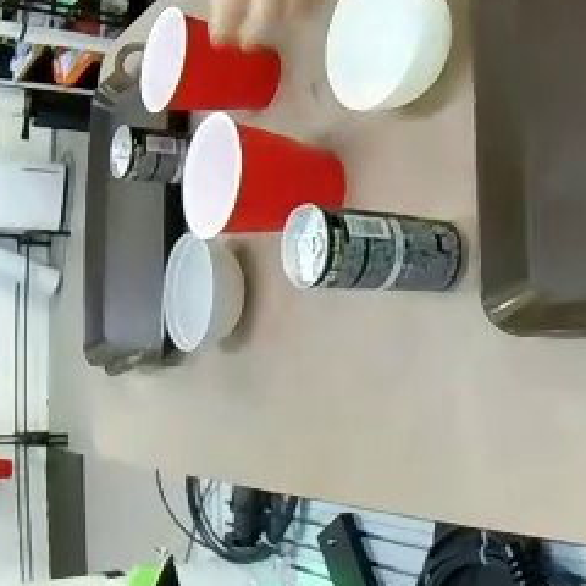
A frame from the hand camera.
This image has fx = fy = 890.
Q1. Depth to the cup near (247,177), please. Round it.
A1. 64 cm

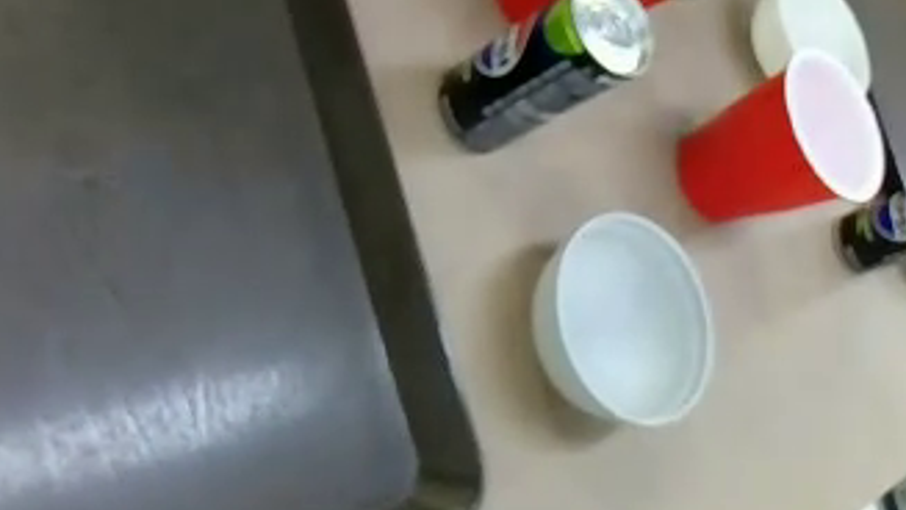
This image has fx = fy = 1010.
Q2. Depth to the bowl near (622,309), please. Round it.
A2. 55 cm

